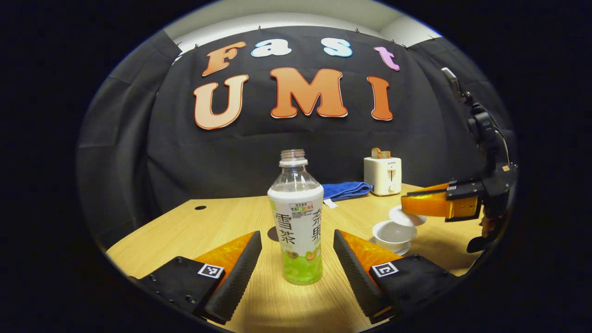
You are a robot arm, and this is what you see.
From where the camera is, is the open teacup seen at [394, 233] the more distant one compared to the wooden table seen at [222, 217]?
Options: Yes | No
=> No
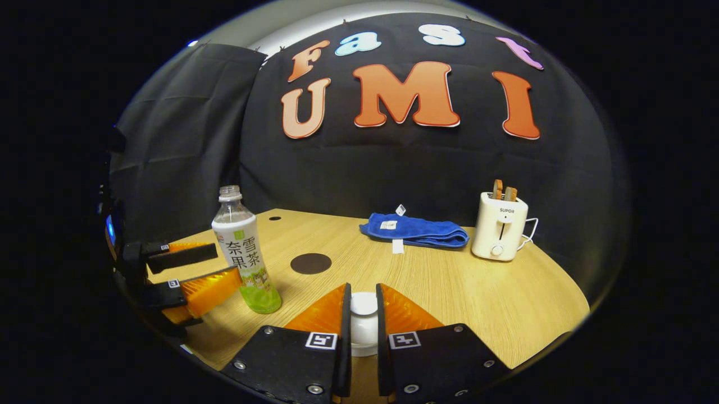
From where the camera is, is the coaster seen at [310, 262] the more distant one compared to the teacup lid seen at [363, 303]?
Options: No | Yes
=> Yes
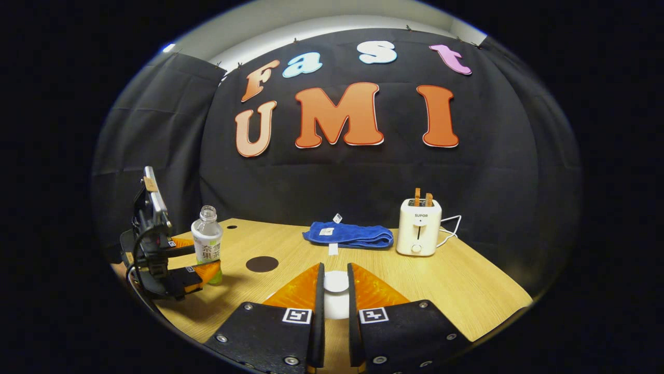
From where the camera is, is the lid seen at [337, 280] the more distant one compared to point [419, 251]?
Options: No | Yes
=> No
